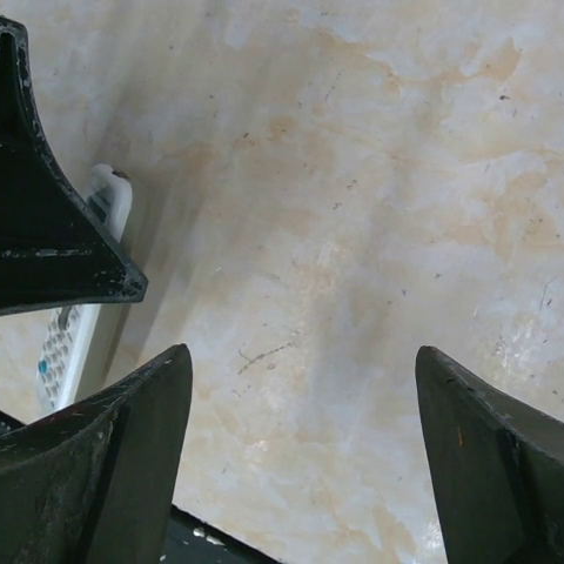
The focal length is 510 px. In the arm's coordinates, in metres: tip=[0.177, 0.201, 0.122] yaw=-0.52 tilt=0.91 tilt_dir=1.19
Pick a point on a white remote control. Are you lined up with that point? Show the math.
White remote control: at (84, 326)
Where the gripper would land if it went straight down: (345, 333)
Offset right in the picture ≈ -0.118 m
Offset up in the picture ≈ 0.004 m
Picture right, in the arm's axes = (cos(yaw), sin(yaw)) = (cos(-0.52), sin(-0.52)) = (0.868, -0.497)
Picture up, in the arm's axes = (-sin(yaw), cos(yaw)) = (0.497, 0.868)
Move = offset right × picture right + offset up × picture up = -0.118 × (0.868, -0.497) + 0.004 × (0.497, 0.868) = (-0.100, 0.062) m
Goal = tip + move = (0.177, 0.201) + (-0.100, 0.062) = (0.077, 0.263) m
Length of the move = √((-0.100)² + 0.062²) = 0.118 m
Lined up (within 0.02 m)? 0.118 ≥ 0.02, so no
